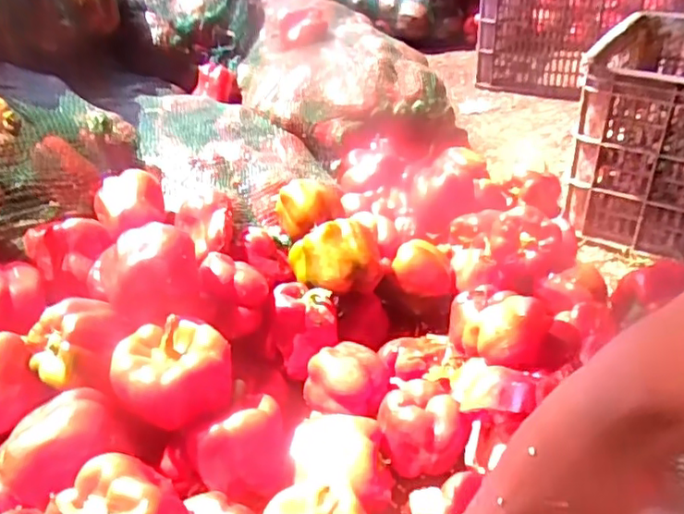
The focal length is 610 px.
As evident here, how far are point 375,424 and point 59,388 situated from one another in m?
0.321

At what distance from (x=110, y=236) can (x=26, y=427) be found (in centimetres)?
27.6

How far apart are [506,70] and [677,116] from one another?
90.5cm

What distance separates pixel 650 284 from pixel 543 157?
58.1cm

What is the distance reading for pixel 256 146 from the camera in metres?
1.050

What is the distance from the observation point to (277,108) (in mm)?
1183

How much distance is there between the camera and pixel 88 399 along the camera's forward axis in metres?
0.575

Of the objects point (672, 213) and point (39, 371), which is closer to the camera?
point (39, 371)

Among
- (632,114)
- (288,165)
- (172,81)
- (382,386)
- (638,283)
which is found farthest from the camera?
(172,81)

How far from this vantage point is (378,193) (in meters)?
1.048

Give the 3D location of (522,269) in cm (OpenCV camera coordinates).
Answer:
(25.3, 1.7, 85.0)

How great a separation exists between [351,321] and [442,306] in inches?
5.81

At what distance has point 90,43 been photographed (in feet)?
3.653

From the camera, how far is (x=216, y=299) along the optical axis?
68.4cm

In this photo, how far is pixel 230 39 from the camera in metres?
1.375

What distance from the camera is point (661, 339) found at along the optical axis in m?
0.322

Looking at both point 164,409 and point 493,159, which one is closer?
point 164,409

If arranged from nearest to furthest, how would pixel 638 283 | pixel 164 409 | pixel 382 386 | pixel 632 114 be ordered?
pixel 164 409 < pixel 382 386 < pixel 638 283 < pixel 632 114

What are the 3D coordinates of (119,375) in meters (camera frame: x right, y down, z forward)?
(-0.209, 0.111, 0.571)

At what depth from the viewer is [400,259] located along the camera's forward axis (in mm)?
804

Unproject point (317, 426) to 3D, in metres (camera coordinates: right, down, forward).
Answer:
(-0.026, 0.177, 0.636)

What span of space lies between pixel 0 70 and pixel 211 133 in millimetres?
318

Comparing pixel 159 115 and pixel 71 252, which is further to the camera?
pixel 159 115
